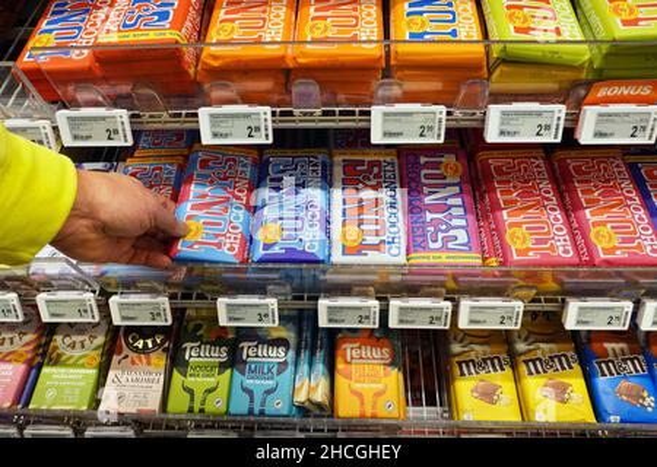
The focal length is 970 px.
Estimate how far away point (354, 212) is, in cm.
107.6
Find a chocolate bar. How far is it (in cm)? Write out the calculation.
Position in the image: (216, 206)
Opposite edges: (206, 260), (227, 148)
Apparent span = √((227 − 206)² + (260 − 148)²) = 114 px
Physical span ≈ 12.7 cm
Depth = focal length × physical span ÷ apparent span = 970 × 12.7 ÷ 114 = 108.1 cm
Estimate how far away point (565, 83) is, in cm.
97.0
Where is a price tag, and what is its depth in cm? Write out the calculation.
Position in the image: (524, 123)
Opposite edges: (485, 124), (564, 121)
Apparent span = √((564 − 485)² + (124 − 121)²) = 79 px
Physical span ≈ 7.9 cm
Depth = focal length × physical span ÷ apparent span = 970 × 7.9 ÷ 79 = 97.0 cm
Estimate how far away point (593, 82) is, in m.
0.96
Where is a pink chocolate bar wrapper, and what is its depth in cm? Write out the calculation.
Position in the image: (526, 209)
Opposite edges: (498, 152), (551, 264)
Apparent span = √((551 − 498)² + (264 − 152)²) = 124 px
Physical span ≈ 13.7 cm
Depth = focal length × physical span ÷ apparent span = 970 × 13.7 ÷ 124 = 107.2 cm
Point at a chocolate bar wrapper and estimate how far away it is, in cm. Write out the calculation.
Position in the image: (440, 207)
Opposite edges: (427, 148), (451, 264)
Apparent span = √((451 − 427)² + (264 − 148)²) = 118 px
Physical span ≈ 13.3 cm
Depth = focal length × physical span ÷ apparent span = 970 × 13.3 ÷ 118 = 109.3 cm
